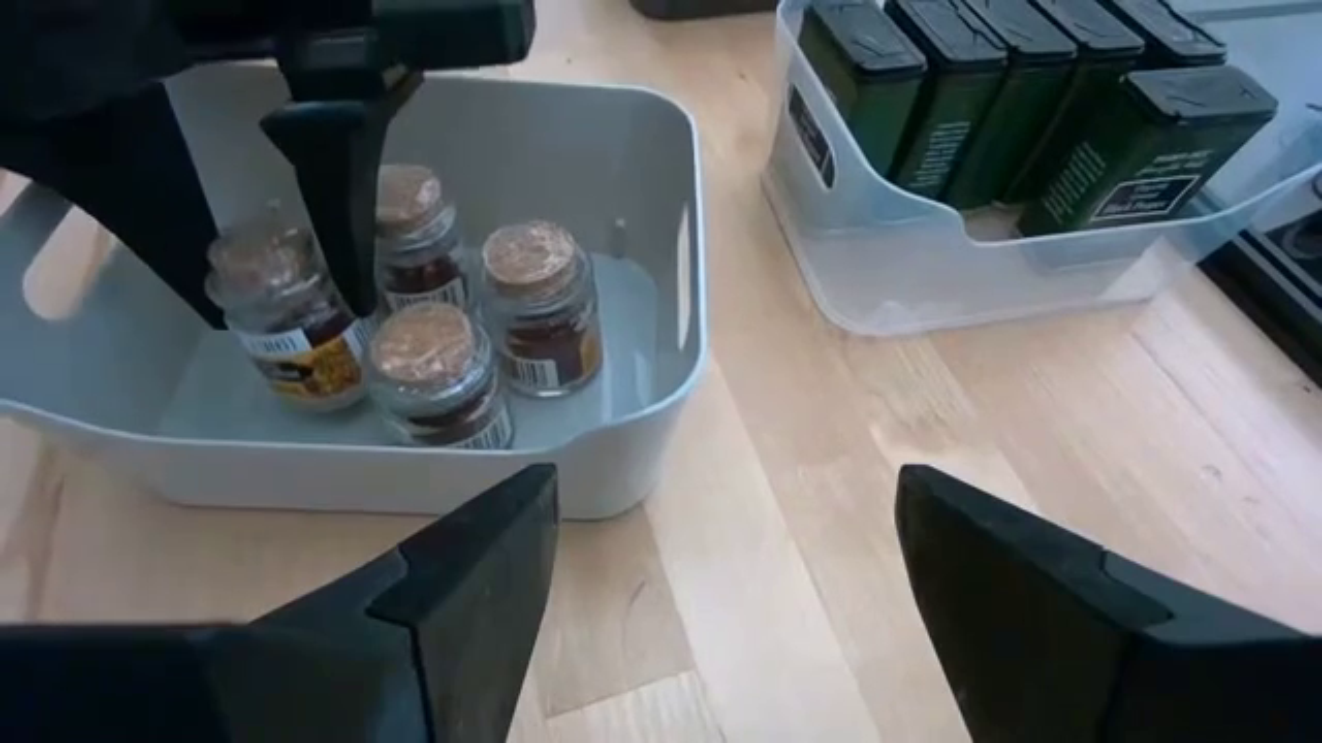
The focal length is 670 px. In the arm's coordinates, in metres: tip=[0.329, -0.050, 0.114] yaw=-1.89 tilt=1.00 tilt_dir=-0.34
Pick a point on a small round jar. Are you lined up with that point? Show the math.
Small round jar: pixel (434, 380)
Spot straight below the gripper: (690, 668)
Offset right in the picture ≈ -0.075 m
Offset up in the picture ≈ 0.062 m
Picture right, in the arm's axes = (cos(yaw), sin(yaw)) = (cos(-1.89), sin(-1.89)) = (-0.314, -0.949)
Picture up, in the arm's axes = (-sin(yaw), cos(yaw)) = (0.949, -0.314)
Move = offset right · picture right + offset up · picture up = -0.075 · (-0.314, -0.949) + 0.062 · (0.949, -0.314) = (0.082, 0.052) m
Goal = tip + move = (0.329, -0.050) + (0.082, 0.052) = (0.411, 0.002) m
Distance to move = √(0.082² + 0.052²) = 0.097 m
Lined up (within 0.02 m)? 0.097 ≥ 0.02, so no
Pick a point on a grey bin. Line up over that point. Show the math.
Grey bin: pixel (135, 382)
Spot straight below the gripper: (690, 668)
Offset right in the picture ≈ -0.192 m
Offset up in the picture ≈ 0.084 m
Picture right, in the arm's axes = (cos(yaw), sin(yaw)) = (cos(-1.89), sin(-1.89)) = (-0.314, -0.949)
Picture up, in the arm's axes = (-sin(yaw), cos(yaw)) = (0.949, -0.314)
Move = offset right · picture right + offset up · picture up = -0.192 · (-0.314, -0.949) + 0.084 · (0.949, -0.314) = (0.140, 0.156) m
Goal = tip + move = (0.329, -0.050) + (0.140, 0.156) = (0.469, 0.106) m
Distance to move = √(0.140² + 0.156²) = 0.210 m
Already lined up (within 0.02 m)? 0.210 ≥ 0.02, so no
